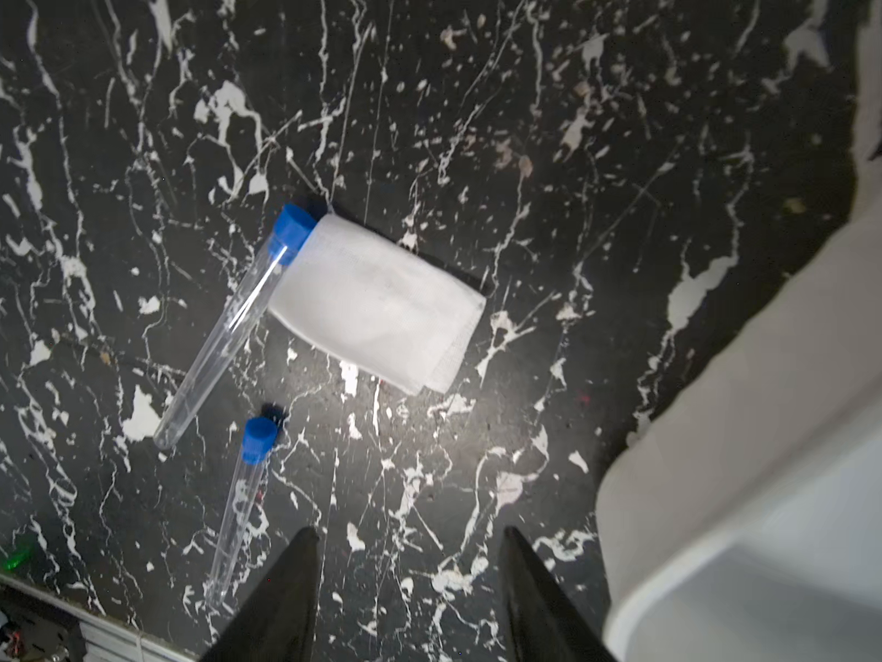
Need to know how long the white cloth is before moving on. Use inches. 3.2
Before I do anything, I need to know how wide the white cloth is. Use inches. 2.1
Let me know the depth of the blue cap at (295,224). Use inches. 5.7
